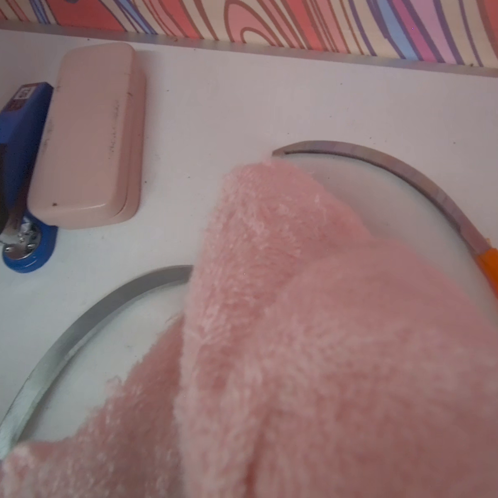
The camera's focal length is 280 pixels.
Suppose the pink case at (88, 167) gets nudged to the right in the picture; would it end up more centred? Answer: yes
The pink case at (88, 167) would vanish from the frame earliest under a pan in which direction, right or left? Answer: right
